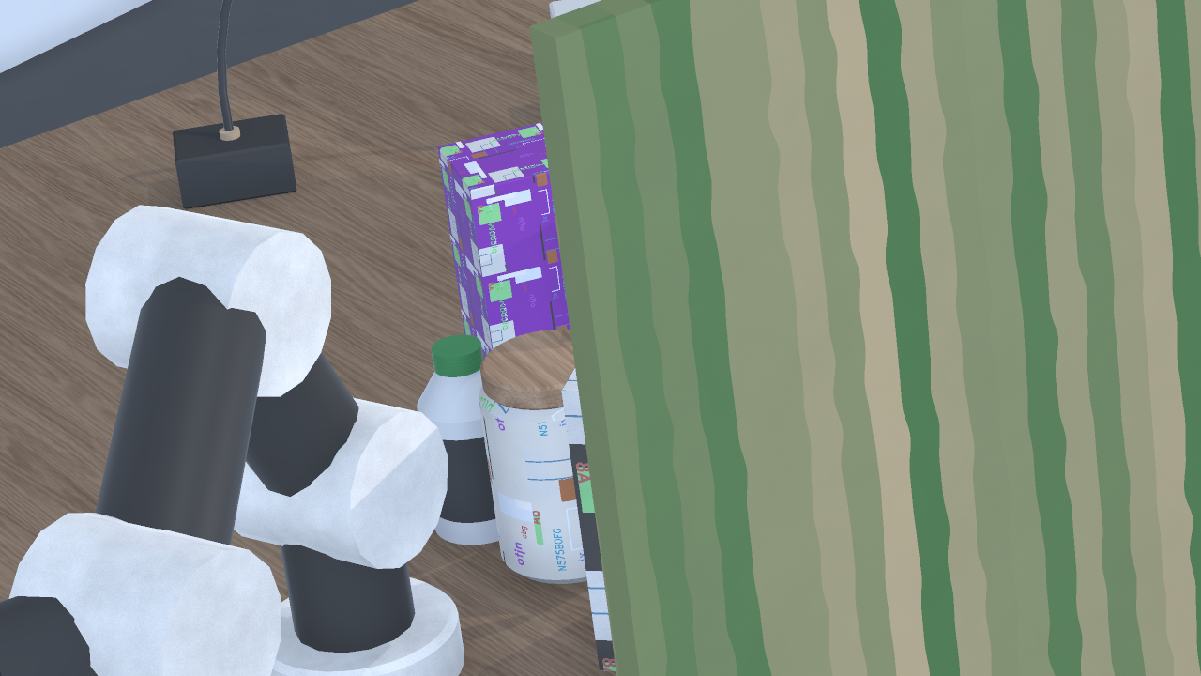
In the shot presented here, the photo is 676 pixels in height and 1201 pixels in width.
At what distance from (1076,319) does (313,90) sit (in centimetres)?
136.0

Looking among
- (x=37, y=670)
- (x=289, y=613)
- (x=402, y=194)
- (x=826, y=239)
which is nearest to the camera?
(x=826, y=239)

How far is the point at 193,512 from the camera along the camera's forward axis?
7.202ft

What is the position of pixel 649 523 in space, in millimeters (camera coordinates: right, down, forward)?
(22, 81, 1994)

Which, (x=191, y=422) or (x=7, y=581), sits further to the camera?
(x=7, y=581)

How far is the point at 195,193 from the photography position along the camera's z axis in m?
3.201

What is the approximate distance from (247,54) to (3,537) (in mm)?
2614

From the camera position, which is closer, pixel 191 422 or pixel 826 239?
pixel 826 239

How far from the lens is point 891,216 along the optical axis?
2018mm

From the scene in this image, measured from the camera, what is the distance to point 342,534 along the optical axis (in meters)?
2.477

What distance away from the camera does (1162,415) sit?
2151 mm

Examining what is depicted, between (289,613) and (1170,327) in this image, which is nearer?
(1170,327)

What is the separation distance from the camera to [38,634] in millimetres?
2133

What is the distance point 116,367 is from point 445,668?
0.525m

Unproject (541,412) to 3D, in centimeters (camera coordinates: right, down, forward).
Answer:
(-3.4, 4.3, 260.1)

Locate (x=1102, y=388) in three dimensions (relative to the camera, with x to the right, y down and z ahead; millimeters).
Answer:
(235, 23, 2123)

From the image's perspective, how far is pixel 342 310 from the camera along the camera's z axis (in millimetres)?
3026

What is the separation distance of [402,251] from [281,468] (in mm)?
645

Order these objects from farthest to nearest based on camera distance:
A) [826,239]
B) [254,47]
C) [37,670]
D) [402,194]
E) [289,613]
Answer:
1. [254,47]
2. [402,194]
3. [289,613]
4. [37,670]
5. [826,239]

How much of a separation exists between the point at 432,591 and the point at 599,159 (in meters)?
0.715

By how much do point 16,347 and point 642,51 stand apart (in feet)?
3.940

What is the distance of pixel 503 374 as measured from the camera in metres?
2.615

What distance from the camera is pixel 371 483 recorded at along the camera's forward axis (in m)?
2.478
